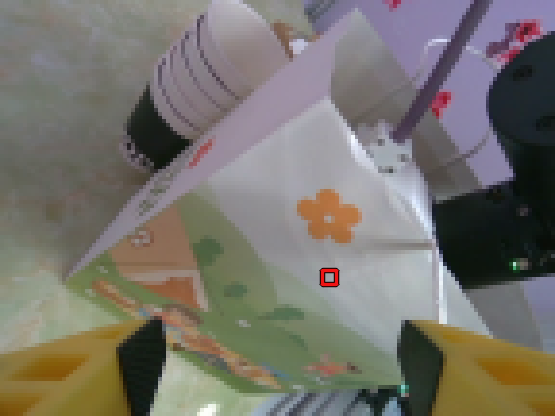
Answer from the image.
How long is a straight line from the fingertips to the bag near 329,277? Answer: It's 69mm.
